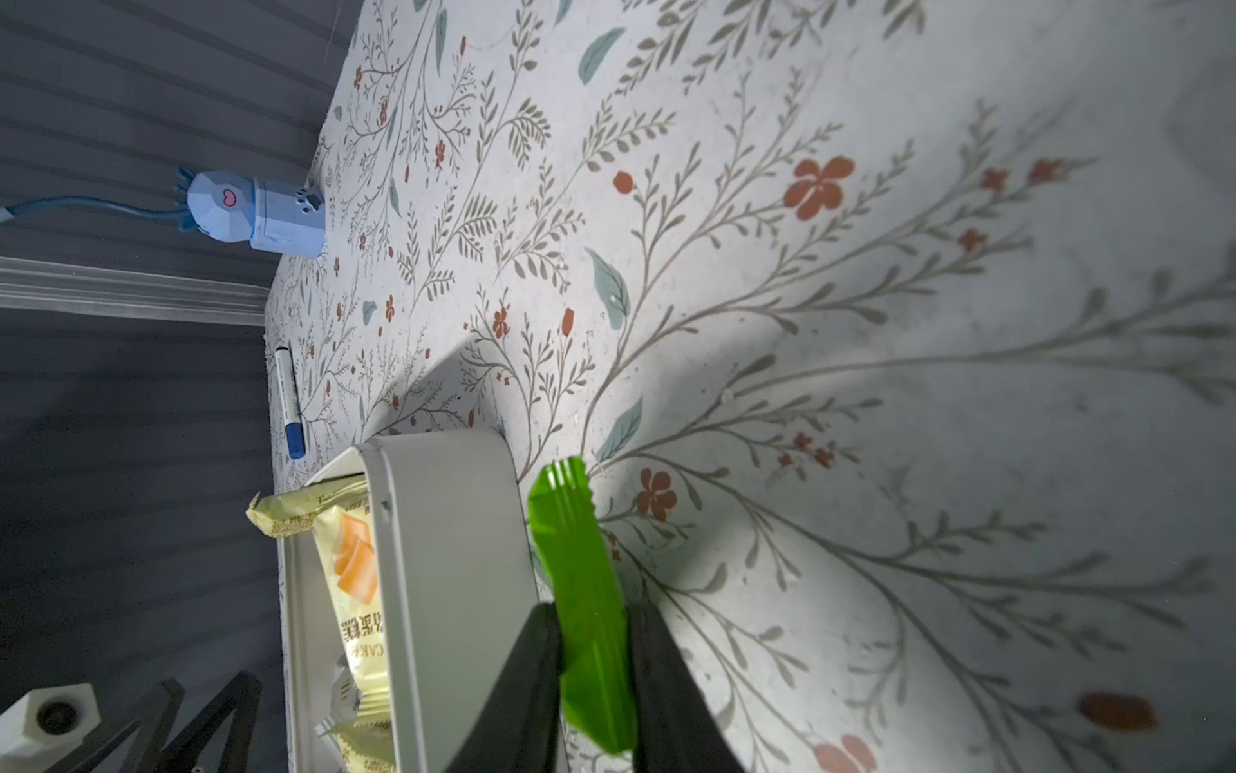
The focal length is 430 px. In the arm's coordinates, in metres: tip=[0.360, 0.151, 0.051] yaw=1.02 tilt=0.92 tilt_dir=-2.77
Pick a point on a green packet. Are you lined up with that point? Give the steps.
Green packet: at (576, 548)
Spot straight below the gripper: (708, 572)
Offset right in the image ≈ 0.000 m
Offset up in the image ≈ 0.017 m
Image right, in the arm's axes = (cos(yaw), sin(yaw)) = (cos(1.02), sin(1.02)) = (0.523, 0.852)
Image up, in the arm's axes = (-sin(yaw), cos(yaw)) = (-0.852, 0.523)
Move = offset right × image right + offset up × image up = 0.000 × (0.523, 0.852) + 0.017 × (-0.852, 0.523) = (-0.014, 0.009) m
New position = tip + move = (0.360, 0.151) + (-0.014, 0.009) = (0.346, 0.160) m
Distance to move = √((-0.014)² + 0.009²) = 0.017 m
Lined up (within 0.02 m)? 0.017 < 0.02, so yes
